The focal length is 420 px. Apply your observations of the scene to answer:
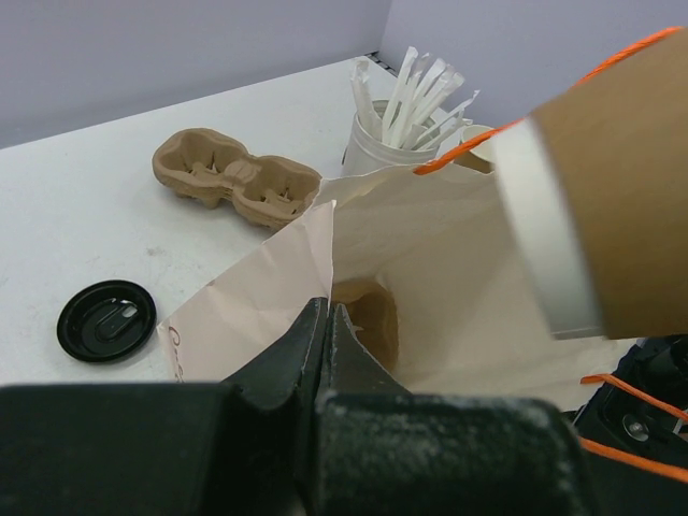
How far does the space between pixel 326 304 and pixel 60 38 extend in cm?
61.3

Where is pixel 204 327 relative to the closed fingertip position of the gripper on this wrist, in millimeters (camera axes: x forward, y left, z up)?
(70, 66, -16)

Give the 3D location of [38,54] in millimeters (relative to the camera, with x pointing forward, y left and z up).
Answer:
(532, 387, 266)

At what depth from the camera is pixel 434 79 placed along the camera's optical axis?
50.0 centimetres

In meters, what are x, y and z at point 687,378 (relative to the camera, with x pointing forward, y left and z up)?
(0.429, -0.355, -0.119)

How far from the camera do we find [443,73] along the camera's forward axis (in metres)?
0.495

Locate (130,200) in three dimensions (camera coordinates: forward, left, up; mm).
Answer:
(545, 274, 81)

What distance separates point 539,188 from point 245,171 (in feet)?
1.606

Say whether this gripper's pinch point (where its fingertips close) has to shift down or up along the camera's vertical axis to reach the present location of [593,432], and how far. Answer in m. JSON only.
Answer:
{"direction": "down", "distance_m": 0.172}

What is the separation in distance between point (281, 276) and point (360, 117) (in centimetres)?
36.3

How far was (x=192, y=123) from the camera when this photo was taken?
665 mm

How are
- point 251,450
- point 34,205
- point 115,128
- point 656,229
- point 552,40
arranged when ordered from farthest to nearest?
point 552,40 > point 115,128 > point 34,205 > point 656,229 > point 251,450

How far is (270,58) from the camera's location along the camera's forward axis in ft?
2.530

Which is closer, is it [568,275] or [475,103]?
[568,275]

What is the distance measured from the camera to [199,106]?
69.4 centimetres

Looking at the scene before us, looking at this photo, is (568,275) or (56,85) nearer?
(568,275)

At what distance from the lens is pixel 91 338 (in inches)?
16.46

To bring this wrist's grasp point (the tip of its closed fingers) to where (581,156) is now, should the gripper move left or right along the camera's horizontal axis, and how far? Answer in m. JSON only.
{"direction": "right", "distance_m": 0.051}

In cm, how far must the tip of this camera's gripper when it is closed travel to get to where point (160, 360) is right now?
33.6

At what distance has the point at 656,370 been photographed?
466 millimetres

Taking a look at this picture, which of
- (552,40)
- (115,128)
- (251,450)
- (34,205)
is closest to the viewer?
(251,450)

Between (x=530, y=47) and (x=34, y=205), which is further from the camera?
(x=530, y=47)

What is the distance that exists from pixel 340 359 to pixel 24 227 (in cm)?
54.6

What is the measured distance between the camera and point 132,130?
0.627 meters

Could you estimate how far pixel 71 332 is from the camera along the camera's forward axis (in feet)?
1.341

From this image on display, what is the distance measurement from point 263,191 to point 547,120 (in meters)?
0.503

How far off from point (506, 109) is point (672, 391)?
0.549 metres
